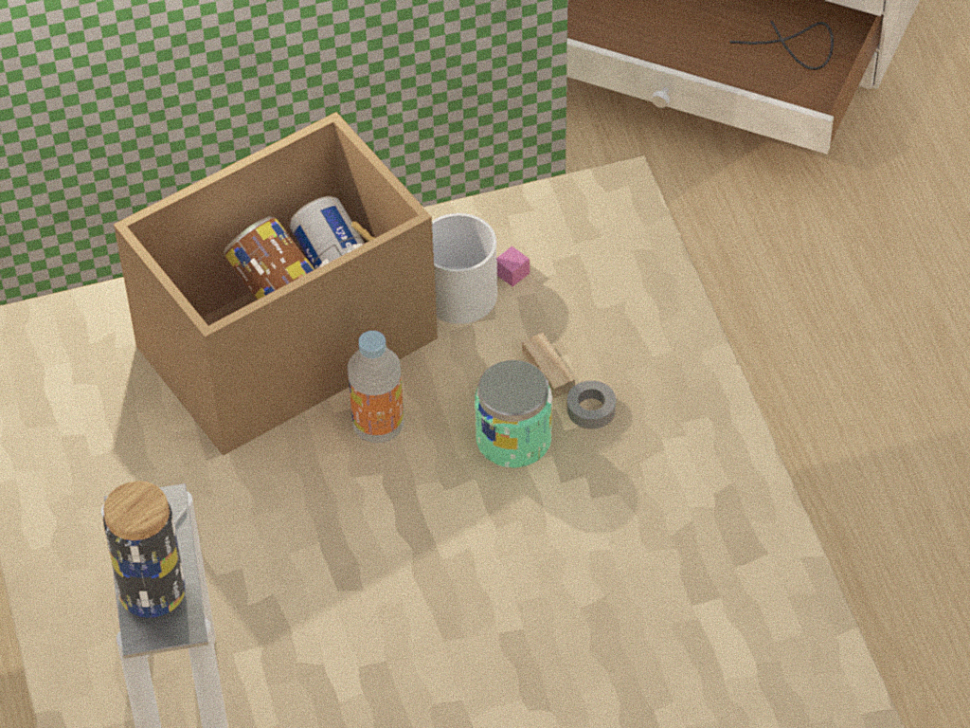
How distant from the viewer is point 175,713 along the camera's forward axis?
2.987 metres

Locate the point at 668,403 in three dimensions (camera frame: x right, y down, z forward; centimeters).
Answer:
(21.5, 4.6, 323.8)

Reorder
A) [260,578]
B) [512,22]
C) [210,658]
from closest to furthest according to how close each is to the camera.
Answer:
[210,658] → [260,578] → [512,22]

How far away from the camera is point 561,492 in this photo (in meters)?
3.160

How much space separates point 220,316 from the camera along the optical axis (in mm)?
3326

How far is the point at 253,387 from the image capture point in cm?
314.5

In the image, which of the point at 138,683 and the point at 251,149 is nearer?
the point at 138,683

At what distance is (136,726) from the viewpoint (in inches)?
112.36

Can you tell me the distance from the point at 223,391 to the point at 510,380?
1.064 ft

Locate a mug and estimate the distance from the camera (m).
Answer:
[464,267], 3.366 m

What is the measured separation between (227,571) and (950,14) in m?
1.922

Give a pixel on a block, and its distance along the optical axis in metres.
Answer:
(548, 364), 3.250 metres

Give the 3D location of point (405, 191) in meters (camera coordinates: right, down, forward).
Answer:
(-0.090, -0.196, 3.155)

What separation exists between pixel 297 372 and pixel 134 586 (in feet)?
1.754

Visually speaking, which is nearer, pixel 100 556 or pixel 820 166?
pixel 100 556

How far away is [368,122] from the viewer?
12.491 feet

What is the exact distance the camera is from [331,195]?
3316 mm

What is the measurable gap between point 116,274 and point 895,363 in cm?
113.9

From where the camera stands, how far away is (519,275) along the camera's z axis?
3.346 m
